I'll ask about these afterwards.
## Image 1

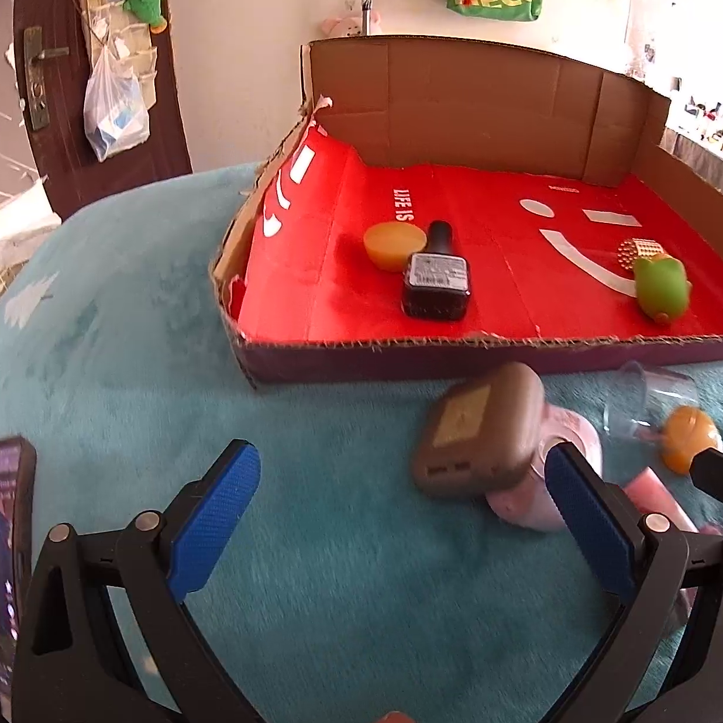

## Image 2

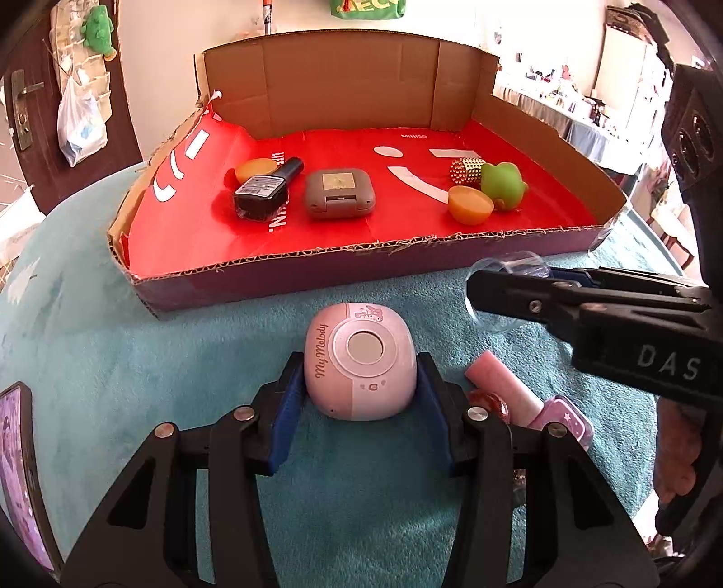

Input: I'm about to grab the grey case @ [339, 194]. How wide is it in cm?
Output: About 4.9 centimetres
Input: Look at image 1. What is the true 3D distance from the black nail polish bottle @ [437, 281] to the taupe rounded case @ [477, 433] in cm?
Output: About 8.9 centimetres
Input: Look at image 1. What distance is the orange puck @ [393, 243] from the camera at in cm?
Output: About 20.7 centimetres
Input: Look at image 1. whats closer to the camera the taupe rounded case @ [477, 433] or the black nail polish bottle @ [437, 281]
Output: The taupe rounded case
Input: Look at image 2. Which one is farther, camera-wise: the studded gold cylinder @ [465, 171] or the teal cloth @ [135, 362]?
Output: The studded gold cylinder
